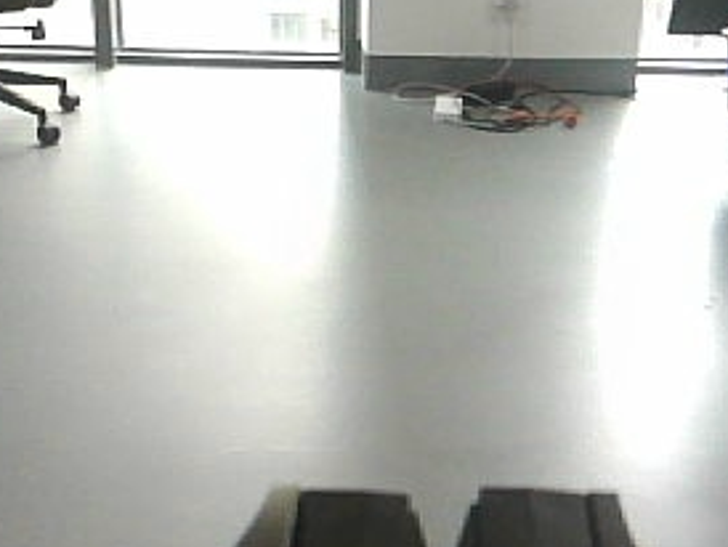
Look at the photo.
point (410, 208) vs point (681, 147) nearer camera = point (410, 208)
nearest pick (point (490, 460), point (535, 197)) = point (490, 460)
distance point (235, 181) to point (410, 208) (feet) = 1.5
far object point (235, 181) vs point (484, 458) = point (235, 181)
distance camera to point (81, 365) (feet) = 7.6
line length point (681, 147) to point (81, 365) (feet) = 6.6
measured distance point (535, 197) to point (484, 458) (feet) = 4.4
